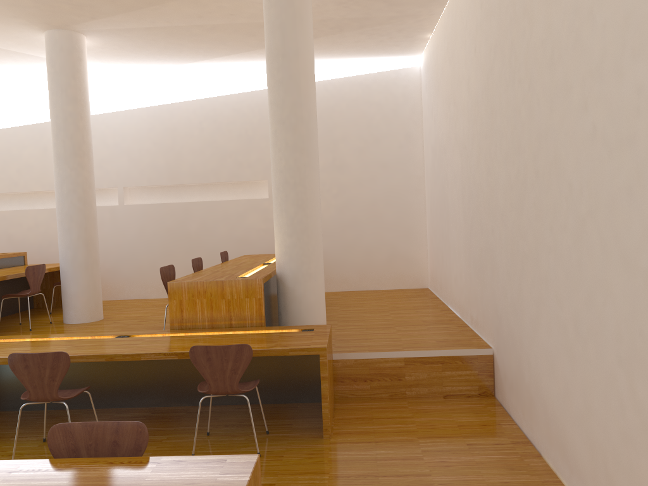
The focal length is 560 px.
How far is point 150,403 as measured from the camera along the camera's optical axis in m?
4.44

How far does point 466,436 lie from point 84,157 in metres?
5.03

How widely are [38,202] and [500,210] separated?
7.14 m

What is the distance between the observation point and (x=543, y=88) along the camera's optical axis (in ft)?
9.79

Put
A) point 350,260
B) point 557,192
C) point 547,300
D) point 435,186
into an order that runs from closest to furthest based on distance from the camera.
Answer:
point 557,192 < point 547,300 < point 435,186 < point 350,260

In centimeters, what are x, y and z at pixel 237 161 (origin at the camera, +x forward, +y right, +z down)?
(804, -124, -117)

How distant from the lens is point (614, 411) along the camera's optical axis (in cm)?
232

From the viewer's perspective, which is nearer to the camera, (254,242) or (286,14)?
(286,14)

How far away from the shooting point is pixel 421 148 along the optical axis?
7.90 meters

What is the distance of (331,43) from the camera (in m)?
6.92

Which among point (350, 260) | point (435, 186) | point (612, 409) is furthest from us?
point (350, 260)

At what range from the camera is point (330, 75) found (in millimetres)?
8033

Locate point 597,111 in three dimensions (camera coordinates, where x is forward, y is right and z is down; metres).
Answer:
(2.36, 1.15, -0.55)

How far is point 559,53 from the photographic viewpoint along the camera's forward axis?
274 cm

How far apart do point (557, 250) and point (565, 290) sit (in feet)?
0.70

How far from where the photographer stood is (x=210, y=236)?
26.6 feet

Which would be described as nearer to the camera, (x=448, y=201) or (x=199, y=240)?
(x=448, y=201)

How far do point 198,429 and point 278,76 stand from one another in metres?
2.89

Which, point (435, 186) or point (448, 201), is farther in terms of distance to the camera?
point (435, 186)

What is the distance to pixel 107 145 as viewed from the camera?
8.12 m

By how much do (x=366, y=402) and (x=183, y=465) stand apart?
8.40 ft

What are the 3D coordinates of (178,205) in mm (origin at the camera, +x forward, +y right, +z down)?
(8111, -2108, -535)

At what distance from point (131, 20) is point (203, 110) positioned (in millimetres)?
2173
